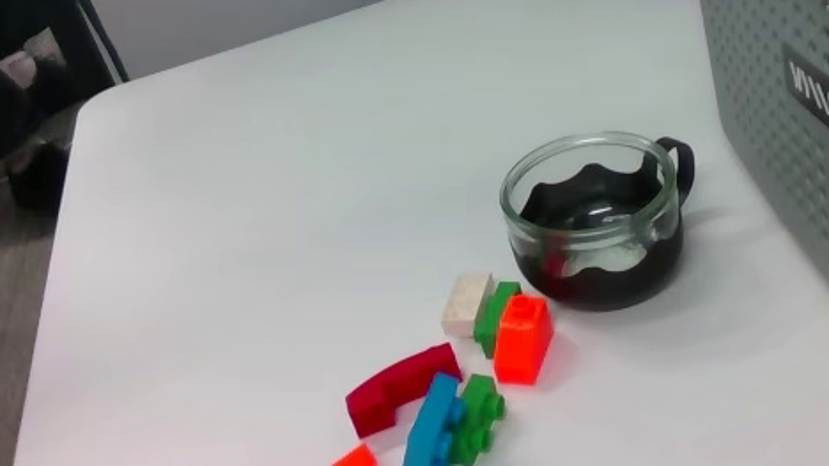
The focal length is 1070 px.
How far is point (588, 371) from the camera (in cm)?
43.0
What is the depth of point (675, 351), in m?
0.429
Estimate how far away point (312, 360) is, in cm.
47.5
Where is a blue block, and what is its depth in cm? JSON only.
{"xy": [440, 413], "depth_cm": 39.1}
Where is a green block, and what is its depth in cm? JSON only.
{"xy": [484, 401], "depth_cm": 40.9}
